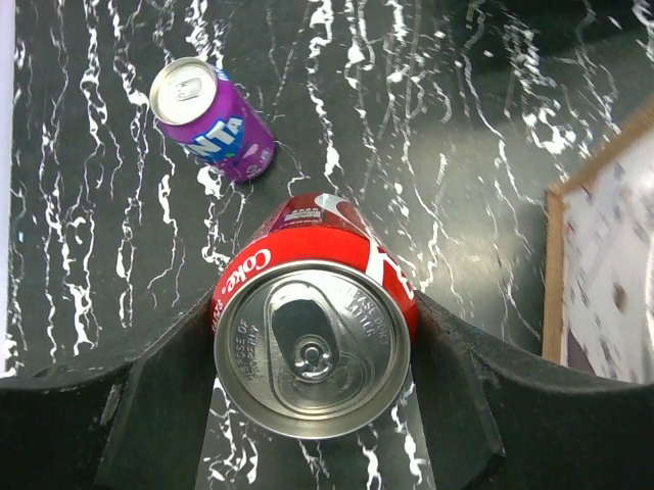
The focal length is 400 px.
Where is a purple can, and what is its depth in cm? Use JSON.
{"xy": [200, 111], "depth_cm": 28.1}
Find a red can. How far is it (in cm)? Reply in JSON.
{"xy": [319, 227], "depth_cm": 12.0}
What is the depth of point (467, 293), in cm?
32.6
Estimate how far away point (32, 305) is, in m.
0.430
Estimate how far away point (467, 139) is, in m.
0.348
